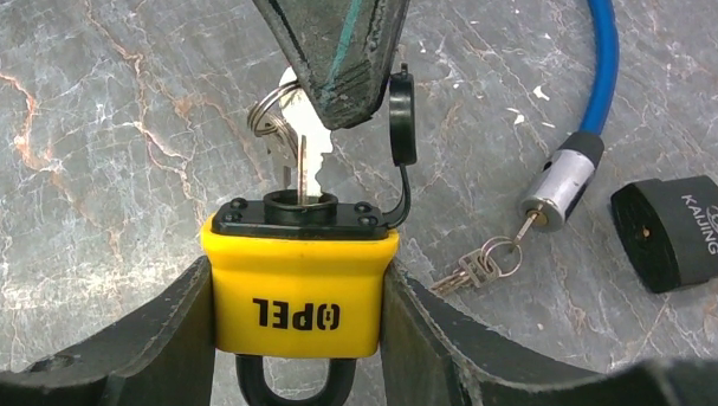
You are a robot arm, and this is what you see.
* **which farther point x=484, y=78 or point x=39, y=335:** Point x=484, y=78
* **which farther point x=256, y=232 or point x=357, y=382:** Point x=357, y=382
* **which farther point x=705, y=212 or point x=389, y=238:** Point x=705, y=212
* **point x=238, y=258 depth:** 121 mm
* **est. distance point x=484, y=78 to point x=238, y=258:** 247 mm
